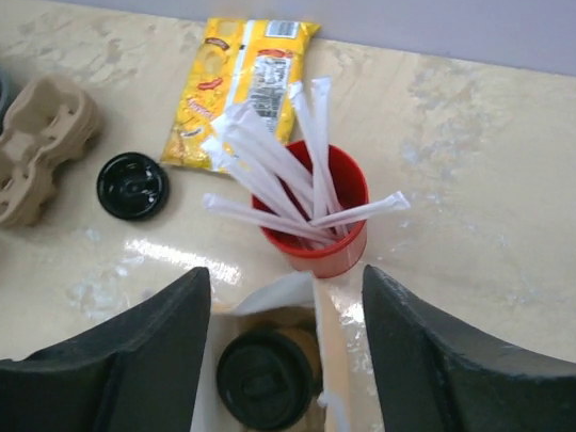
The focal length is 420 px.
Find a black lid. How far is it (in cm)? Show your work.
Location: (133, 186)
Endpoints: (97, 186), (169, 186)
Size in pixels = 169 - 97 = 72 px
True size: about 9.3 cm
Depth = focal length * true size / size in pixels = 420 * 9.3 / 72 = 54.3 cm
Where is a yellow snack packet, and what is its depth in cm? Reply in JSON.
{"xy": [250, 59], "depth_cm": 56.3}
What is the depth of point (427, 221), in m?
0.502
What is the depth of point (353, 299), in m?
0.491
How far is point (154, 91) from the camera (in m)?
0.616
